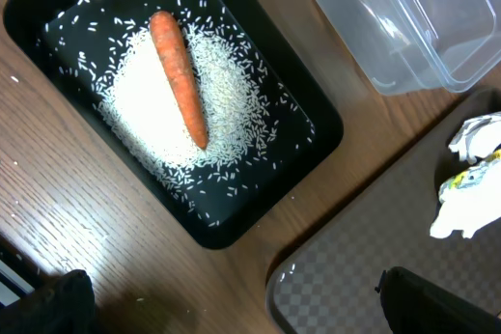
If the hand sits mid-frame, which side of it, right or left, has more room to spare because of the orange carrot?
Right.
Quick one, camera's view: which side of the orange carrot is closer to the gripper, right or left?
Right.
